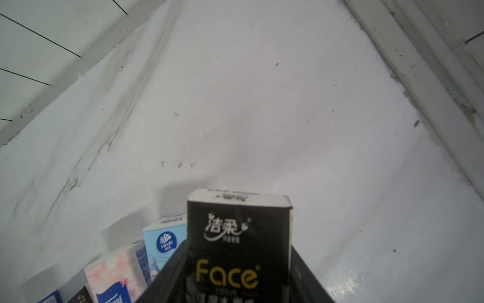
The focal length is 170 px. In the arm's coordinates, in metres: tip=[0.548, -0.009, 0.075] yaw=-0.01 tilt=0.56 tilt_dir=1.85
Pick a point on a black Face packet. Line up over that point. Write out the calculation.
Black Face packet: pixel (238, 236)
Going straight down, the gripper lands at: (236, 248)
Offset right in the picture: about 0.006 m
Offset up in the picture: about 0.017 m
Picture right, in the arm's axes = (cos(yaw), sin(yaw)) = (cos(-0.01), sin(-0.01)) = (1.000, -0.010)
Picture up, in the arm's axes = (-sin(yaw), cos(yaw)) = (0.010, 1.000)
Move = offset right * picture right + offset up * picture up = 0.006 * (1.000, -0.010) + 0.017 * (0.010, 1.000) = (0.006, 0.017) m
Target = tip + move = (0.548, -0.009) + (0.006, 0.017) = (0.554, 0.008) m
Distance to move = sqrt(0.006^2 + 0.017^2) = 0.018 m
Lined up already (within 0.02 m)? 0.018 < 0.02, so yes
